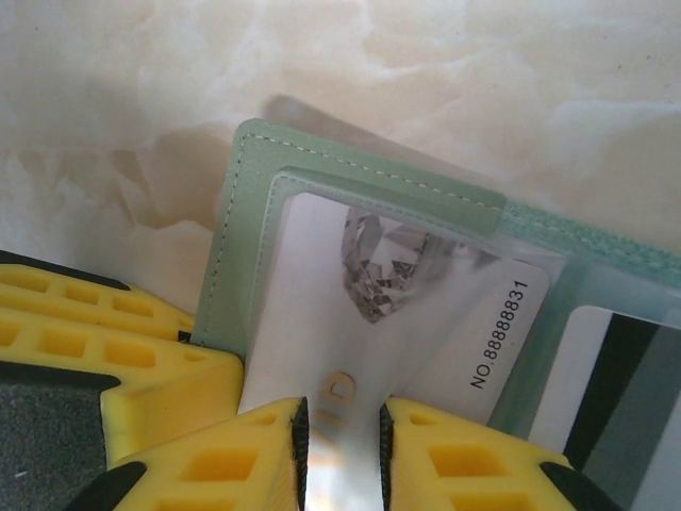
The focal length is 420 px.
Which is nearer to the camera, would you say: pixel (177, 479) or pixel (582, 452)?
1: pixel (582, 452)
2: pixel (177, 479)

2

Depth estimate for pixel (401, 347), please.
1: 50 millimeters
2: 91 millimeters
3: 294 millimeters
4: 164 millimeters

2

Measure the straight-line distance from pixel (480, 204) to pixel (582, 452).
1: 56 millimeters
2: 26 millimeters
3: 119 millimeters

1

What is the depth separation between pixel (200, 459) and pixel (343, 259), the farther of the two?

21 millimeters.

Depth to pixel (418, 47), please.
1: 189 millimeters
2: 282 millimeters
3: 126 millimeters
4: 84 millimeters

4

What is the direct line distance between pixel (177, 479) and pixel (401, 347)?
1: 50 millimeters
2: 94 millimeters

1

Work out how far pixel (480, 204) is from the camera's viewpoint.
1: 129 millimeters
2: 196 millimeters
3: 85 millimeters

3

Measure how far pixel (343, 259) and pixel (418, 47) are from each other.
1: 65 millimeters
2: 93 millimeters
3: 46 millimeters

3

